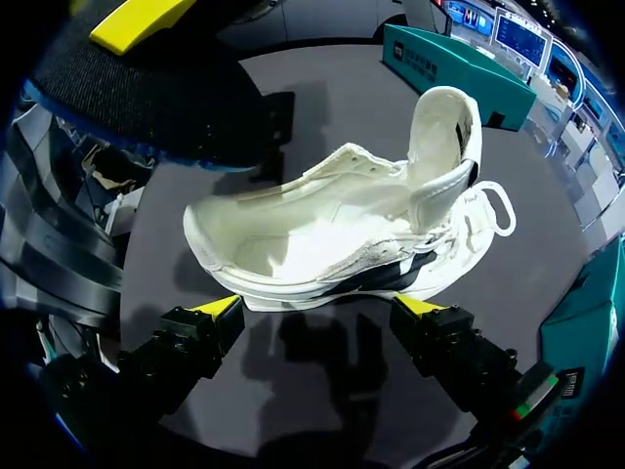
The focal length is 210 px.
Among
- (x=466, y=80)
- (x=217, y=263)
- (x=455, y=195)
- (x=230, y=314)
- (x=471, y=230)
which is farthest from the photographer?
(x=466, y=80)

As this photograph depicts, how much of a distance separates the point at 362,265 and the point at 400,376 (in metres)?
0.14

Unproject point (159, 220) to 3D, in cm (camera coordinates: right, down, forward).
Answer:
(-25.0, -0.7, 26.0)

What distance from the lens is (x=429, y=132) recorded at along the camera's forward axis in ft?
0.32

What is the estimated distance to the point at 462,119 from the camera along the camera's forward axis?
69mm

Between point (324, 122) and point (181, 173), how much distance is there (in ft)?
0.88

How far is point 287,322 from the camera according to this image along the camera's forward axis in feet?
0.61

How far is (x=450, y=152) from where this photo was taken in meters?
0.09

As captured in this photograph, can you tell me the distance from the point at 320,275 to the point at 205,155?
3.35 inches

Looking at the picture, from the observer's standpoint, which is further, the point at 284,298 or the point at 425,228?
the point at 284,298

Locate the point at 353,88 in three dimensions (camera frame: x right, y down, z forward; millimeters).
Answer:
(80, -303, 384)

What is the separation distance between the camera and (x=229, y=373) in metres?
0.16

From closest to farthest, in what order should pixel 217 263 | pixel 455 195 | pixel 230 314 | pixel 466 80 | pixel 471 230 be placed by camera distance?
pixel 455 195 → pixel 230 314 → pixel 217 263 → pixel 471 230 → pixel 466 80

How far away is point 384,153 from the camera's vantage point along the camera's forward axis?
0.28m

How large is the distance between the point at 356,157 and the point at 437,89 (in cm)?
6.6

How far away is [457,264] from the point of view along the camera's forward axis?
153 millimetres

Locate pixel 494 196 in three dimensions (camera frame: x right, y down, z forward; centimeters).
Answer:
(27.4, -4.3, 23.0)

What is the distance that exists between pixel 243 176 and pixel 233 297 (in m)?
0.21

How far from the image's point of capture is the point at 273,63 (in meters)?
0.53

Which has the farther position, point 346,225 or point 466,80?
point 466,80

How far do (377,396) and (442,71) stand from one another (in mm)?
511

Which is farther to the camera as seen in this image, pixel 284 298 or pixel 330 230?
pixel 330 230

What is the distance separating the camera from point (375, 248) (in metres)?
0.10
